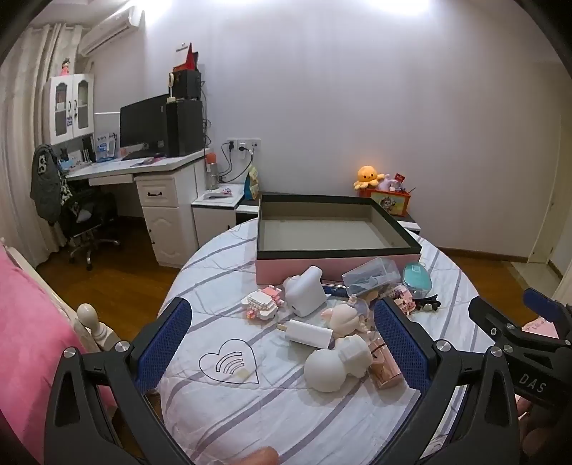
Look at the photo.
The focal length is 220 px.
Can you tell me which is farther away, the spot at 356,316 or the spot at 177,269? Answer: The spot at 177,269
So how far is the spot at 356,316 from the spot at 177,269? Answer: Roughly 144.3 cm
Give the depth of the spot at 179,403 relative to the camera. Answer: Roughly 15.8 cm
